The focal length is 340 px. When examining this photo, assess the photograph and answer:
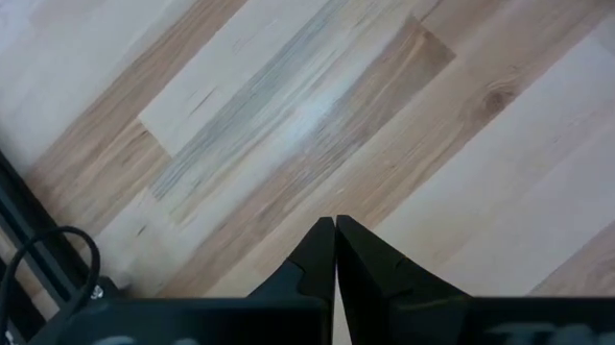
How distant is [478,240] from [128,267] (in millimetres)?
241

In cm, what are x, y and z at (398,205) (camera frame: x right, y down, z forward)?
(5.8, 2.1, 21.6)

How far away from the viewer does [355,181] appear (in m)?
0.221

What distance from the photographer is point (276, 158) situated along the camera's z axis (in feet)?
0.757

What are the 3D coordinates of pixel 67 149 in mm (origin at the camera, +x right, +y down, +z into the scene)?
(-187, -18, 258)

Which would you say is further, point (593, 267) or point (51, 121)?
point (51, 121)

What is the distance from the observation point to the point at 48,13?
0.266m

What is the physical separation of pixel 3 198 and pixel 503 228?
345mm

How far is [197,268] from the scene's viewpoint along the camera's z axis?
9.31 inches

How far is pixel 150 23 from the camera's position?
0.251m

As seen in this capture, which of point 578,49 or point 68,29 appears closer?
point 578,49

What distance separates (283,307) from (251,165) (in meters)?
0.203

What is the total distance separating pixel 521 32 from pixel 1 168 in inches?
15.01

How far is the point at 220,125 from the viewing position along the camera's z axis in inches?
9.37

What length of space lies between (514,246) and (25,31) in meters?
0.395

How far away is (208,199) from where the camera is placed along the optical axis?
0.778 ft

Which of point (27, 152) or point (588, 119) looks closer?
point (588, 119)

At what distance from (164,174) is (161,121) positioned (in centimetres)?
3.9

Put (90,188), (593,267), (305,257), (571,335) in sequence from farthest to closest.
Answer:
(90,188)
(593,267)
(305,257)
(571,335)

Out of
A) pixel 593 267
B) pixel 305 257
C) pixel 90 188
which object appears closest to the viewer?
pixel 305 257

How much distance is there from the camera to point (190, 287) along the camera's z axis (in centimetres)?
23.7

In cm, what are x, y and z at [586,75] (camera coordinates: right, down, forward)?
(16.5, -5.8, 20.2)

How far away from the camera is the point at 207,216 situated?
0.777 feet
